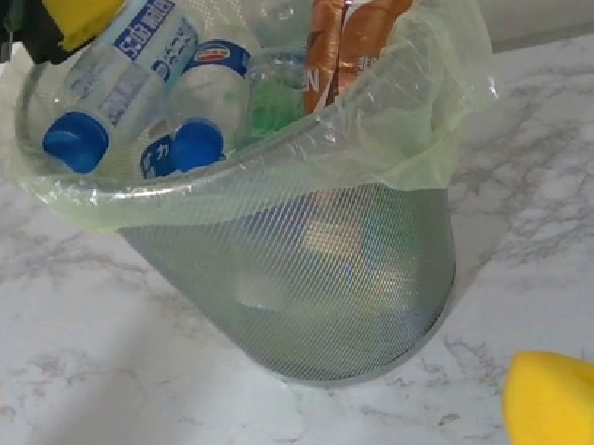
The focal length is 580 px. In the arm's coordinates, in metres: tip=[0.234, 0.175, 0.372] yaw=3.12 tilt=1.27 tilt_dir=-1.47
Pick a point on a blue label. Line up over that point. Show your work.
Blue label: pixel (222, 53)
Going straight down, the gripper lands: below the picture
Gap right in the picture ≈ -0.066 m
Gap up in the picture ≈ 0.299 m
Picture right, in the arm's axes = (cos(yaw), sin(yaw)) = (cos(3.12), sin(3.12)) = (-1.000, 0.022)
Picture up, in the arm's axes = (-sin(yaw), cos(yaw)) = (-0.022, -1.000)
Move = gap right * picture right + gap up * picture up = -0.066 * (-1.000, 0.022) + 0.299 * (-0.022, -1.000) = (0.059, -0.300) m
Goal = tip + move = (0.234, 0.175) + (0.059, -0.300) = (0.293, -0.125) m
Length of the move = sqrt(0.059^2 + (-0.300)^2) = 0.306 m
Lined up already (within 0.02 m)? 0.306 >= 0.02, so no
